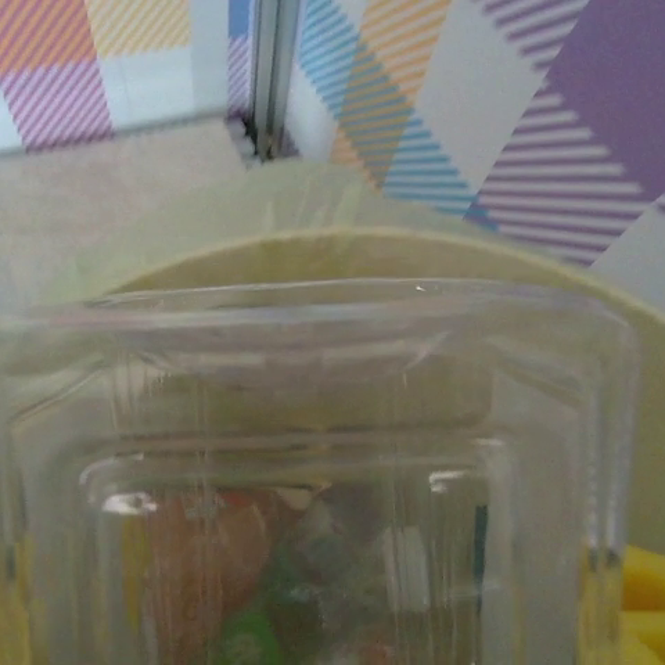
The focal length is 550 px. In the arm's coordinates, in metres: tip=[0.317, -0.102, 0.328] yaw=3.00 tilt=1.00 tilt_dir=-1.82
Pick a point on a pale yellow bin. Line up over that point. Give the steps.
Pale yellow bin: pixel (297, 220)
Where the gripper would land: (234, 626)
Offset right in the picture ≈ 0.000 m
Offset up in the picture ≈ 0.084 m
Picture right, in the arm's axes = (cos(yaw), sin(yaw)) = (cos(3.00), sin(3.00)) = (-0.990, 0.141)
Picture up, in the arm's axes = (-sin(yaw), cos(yaw)) = (-0.141, -0.990)
Move = offset right × picture right + offset up × picture up = 0.000 × (-0.990, 0.141) + 0.084 × (-0.141, -0.990) = (-0.012, -0.083) m
Goal = tip + move = (0.317, -0.102) + (-0.012, -0.083) = (0.305, -0.185) m
Distance to move = √((-0.012)² + (-0.083)²) = 0.084 m
Lined up already (within 0.02 m)? 0.084 ≥ 0.02, so no
